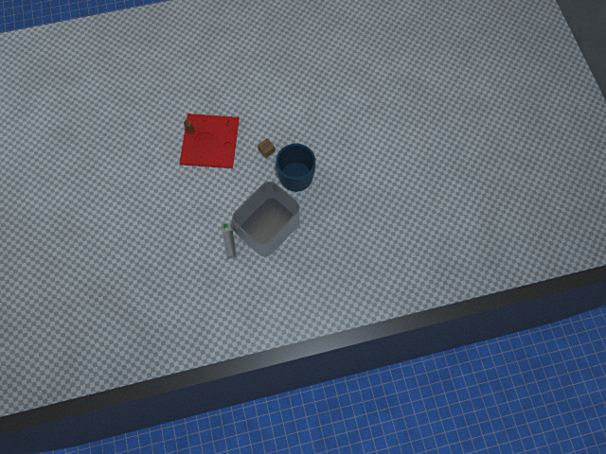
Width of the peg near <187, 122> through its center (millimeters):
17
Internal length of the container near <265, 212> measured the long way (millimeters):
108
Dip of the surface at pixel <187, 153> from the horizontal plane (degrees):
0
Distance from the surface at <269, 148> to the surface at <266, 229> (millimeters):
175
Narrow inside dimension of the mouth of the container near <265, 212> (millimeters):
85
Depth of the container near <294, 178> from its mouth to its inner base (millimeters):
71
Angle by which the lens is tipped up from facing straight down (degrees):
19
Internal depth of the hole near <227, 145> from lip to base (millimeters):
5
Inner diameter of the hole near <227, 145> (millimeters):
17
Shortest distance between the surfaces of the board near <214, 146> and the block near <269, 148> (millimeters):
50
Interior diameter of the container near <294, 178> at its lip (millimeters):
71
